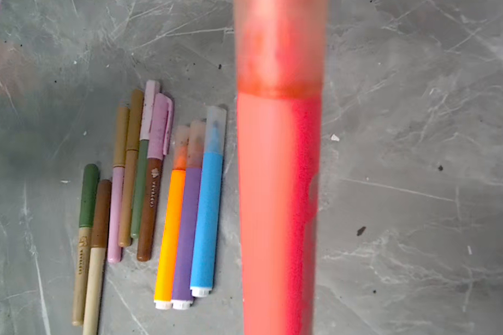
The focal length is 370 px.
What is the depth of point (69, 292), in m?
0.340
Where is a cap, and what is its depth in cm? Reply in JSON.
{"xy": [89, 186], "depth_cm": 34.8}
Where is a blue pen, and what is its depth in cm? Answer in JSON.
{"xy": [202, 277], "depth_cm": 25.3}
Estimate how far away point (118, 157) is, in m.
0.334
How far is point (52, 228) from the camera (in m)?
0.381
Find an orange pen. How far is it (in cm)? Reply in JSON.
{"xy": [172, 219], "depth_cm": 28.1}
